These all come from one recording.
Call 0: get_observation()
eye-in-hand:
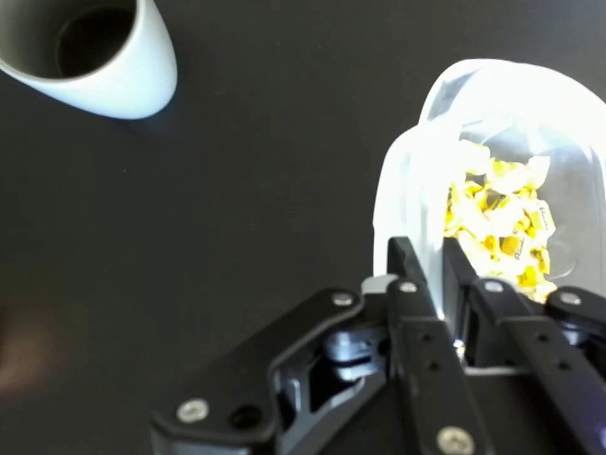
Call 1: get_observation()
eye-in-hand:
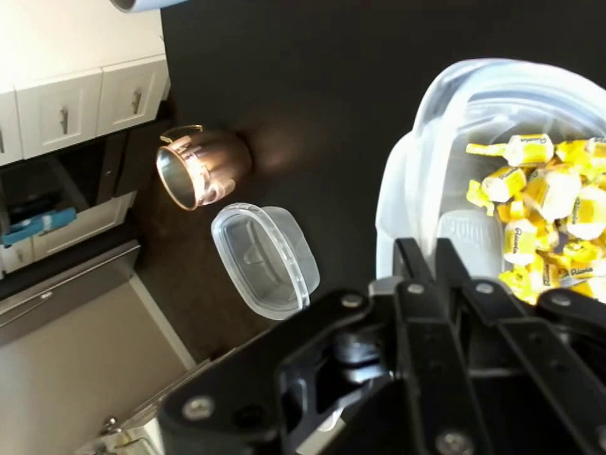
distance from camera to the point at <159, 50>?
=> 78.2 in
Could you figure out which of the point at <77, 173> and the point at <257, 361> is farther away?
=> the point at <77, 173>
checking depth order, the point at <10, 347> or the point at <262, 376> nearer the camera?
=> the point at <262, 376>
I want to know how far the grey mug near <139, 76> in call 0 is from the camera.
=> 10.9 in
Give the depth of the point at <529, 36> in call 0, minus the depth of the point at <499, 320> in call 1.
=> 10.1 in
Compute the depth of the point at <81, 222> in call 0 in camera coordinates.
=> 14.3 in
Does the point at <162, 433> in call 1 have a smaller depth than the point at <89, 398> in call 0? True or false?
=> true
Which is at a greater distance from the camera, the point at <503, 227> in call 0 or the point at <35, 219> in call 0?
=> the point at <35, 219> in call 0
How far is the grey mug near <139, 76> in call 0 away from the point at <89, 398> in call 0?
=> 9.3 in
